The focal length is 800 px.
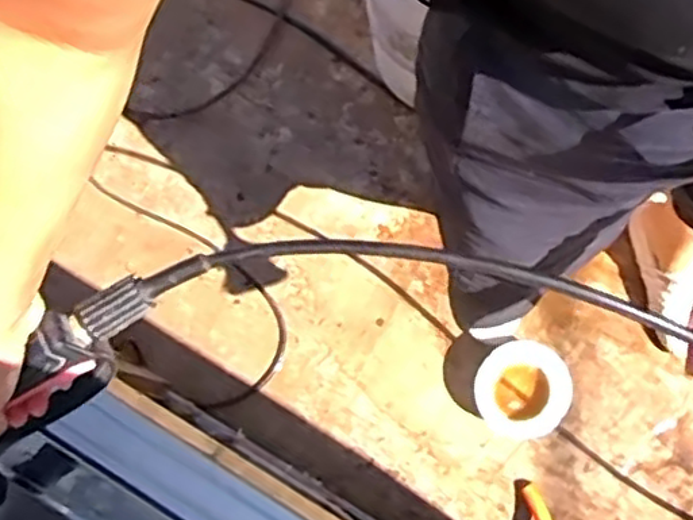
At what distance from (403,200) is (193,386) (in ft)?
1.490

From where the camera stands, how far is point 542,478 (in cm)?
121.8

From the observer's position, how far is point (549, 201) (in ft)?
1.773

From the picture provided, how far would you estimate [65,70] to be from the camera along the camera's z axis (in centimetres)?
36.9

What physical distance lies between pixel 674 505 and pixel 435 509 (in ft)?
1.216

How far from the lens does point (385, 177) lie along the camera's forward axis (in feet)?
4.387

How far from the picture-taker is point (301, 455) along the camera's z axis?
4.085ft

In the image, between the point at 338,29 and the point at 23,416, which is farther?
the point at 338,29

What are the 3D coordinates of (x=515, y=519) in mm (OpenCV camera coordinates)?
(262, 403, 1217)

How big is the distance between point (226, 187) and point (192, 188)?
2.16 inches

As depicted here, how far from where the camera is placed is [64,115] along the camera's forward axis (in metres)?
0.388

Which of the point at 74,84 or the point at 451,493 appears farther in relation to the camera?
the point at 451,493

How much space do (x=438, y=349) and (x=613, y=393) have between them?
283 mm

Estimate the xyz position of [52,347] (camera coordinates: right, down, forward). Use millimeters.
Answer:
(-189, 57, 527)

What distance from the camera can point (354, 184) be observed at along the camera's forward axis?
4.372 ft

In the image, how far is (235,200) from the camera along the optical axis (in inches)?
53.02

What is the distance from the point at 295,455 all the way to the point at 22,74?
0.959 meters

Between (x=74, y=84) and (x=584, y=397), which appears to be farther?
(x=584, y=397)

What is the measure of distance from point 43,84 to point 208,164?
0.996 meters

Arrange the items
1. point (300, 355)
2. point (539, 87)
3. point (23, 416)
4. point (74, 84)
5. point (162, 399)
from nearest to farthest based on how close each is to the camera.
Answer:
point (74, 84) → point (539, 87) → point (23, 416) → point (162, 399) → point (300, 355)

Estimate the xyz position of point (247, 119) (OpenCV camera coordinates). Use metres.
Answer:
(-0.167, -0.239, 1.371)

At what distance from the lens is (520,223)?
1.957ft

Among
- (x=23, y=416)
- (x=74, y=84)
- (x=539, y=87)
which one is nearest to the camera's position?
(x=74, y=84)
